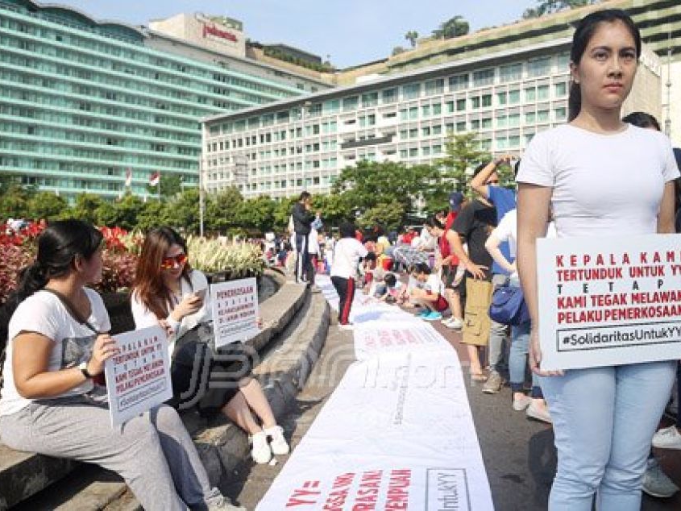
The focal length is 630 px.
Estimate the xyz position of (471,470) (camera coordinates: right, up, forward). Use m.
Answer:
(0.83, -1.37, 4.00)

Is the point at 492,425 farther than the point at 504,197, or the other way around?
the point at 504,197

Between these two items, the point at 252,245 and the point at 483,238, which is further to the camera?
the point at 252,245

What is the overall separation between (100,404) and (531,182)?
237cm

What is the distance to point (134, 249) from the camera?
7710 millimetres

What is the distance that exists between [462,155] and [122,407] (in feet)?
212

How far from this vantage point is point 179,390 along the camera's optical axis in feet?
13.2

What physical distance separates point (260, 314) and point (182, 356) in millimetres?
3842

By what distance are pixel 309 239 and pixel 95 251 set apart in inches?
413

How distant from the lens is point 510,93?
7974 cm

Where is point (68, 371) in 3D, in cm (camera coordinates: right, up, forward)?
(-127, -54, 290)

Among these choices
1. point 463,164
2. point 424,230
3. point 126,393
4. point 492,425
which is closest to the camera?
point 126,393

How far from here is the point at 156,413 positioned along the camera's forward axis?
3.24 m

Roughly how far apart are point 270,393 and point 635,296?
11.4 ft

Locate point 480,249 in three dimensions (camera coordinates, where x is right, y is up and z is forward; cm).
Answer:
(155, 7, 697)

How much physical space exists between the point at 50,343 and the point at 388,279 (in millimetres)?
12131

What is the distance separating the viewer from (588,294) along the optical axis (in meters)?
2.18

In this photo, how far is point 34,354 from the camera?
9.46 ft

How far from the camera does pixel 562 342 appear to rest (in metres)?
2.14

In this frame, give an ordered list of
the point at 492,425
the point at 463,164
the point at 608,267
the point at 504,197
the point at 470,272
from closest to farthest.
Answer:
1. the point at 608,267
2. the point at 492,425
3. the point at 504,197
4. the point at 470,272
5. the point at 463,164

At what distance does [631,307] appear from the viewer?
223 cm

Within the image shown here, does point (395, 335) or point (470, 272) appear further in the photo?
point (395, 335)

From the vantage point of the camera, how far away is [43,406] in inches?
118
